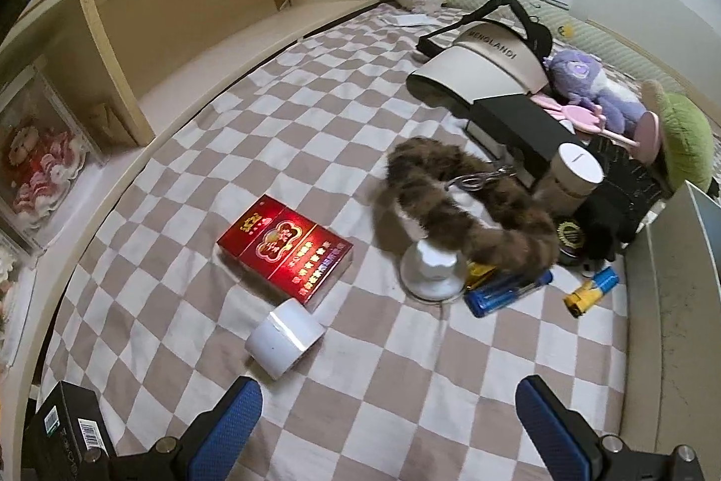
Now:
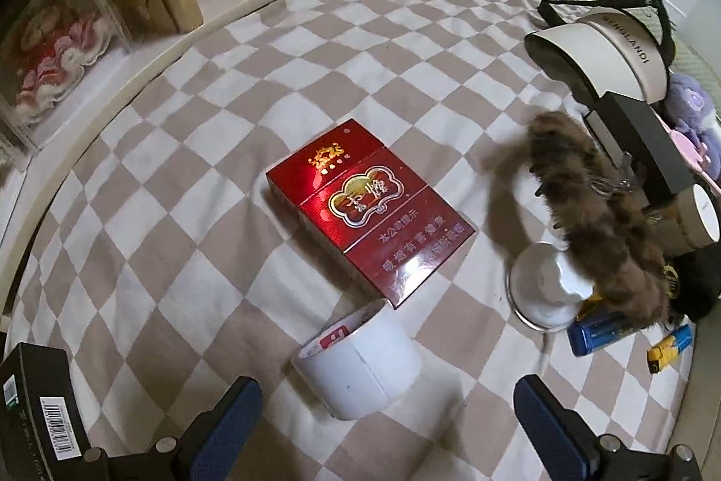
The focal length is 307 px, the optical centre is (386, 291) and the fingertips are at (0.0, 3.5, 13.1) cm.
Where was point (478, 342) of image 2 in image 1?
[379, 321]
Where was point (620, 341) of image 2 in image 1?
[526, 297]
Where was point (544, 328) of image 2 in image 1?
[438, 301]
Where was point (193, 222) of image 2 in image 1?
[177, 284]
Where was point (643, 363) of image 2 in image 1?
[563, 311]
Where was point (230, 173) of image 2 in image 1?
[196, 248]
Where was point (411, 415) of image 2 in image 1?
[339, 382]
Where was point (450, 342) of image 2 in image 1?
[357, 325]
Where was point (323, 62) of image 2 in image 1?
[246, 154]
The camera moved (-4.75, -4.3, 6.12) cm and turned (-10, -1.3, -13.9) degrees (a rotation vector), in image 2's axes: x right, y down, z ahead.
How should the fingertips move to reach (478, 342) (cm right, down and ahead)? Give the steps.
In image 1: (379, 321)
Lens distortion: small
Without the rotation = (379, 321) rotated by (10, 1.3, 13.9) degrees = (385, 266)
Disparity in x = 385 − 478 = -93 px
Pixels from centre = 385 − 386 = -1 px
Depth = (focal length × move right − pixels from centre × move ahead) ÷ disparity = (307 × (-4.75) − (-1) × 6.12) ÷ (-93) = (-1458.25 − (-6.12)) ÷ (-93) = -1452.13 ÷ (-93) = 15.6 cm
Right of the camera ≈ 4.9 cm
Down from the camera ≈ 2.7 cm
From the fingertips = (right, down, depth) − fingertips = (4.9, 2.7, 15.6) − (0.0, 3.5, 13.1) = (4.9, -0.8, 2.5) cm
Is that point where the fingertips would close? no
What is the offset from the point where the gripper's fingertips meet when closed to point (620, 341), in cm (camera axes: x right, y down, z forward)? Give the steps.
In image 1: (526, 297)
Lens distortion: too large to triangulate
Depth ≈ 17.4 cm
Right of the camera ≈ 17.0 cm
Down from the camera ≈ 3.6 cm
From the fingertips = (right, down, depth) − fingertips = (17.0, 3.6, 17.4) − (0.0, 3.5, 13.1) = (17.0, 0.1, 4.3) cm
Is that point where the fingertips would close? no
